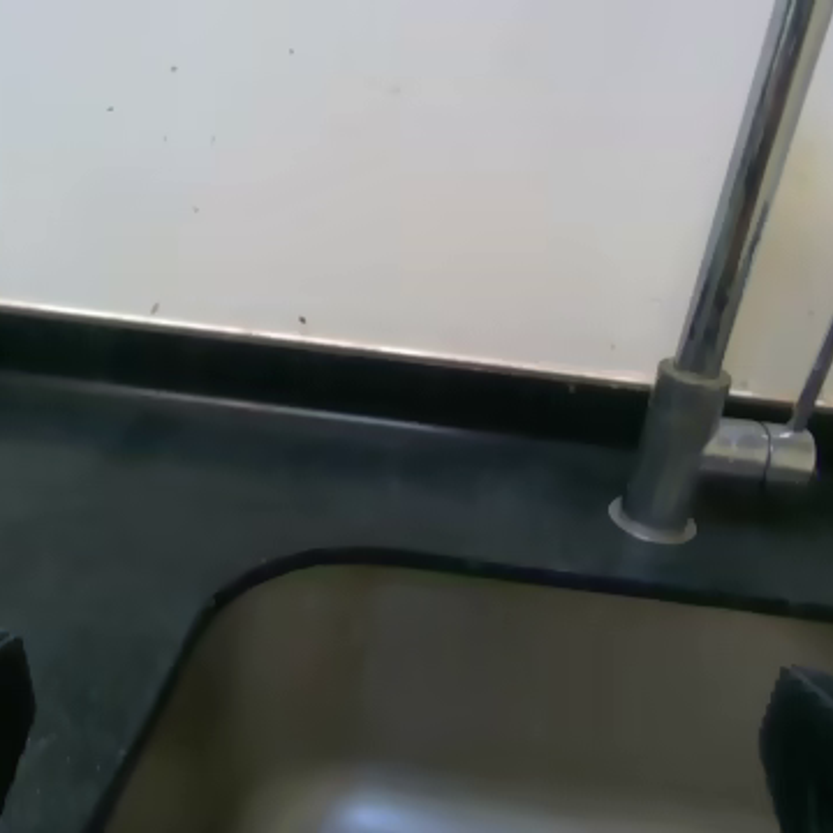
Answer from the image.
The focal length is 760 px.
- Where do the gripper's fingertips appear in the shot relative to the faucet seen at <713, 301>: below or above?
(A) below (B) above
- (A)
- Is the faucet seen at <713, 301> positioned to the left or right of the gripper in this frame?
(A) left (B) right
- (B)
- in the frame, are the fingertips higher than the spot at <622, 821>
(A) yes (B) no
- (A)
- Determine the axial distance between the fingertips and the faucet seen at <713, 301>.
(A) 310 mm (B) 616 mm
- (A)
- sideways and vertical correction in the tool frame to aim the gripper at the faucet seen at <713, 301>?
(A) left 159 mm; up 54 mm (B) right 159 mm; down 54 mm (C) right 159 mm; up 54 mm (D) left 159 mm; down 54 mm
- (B)
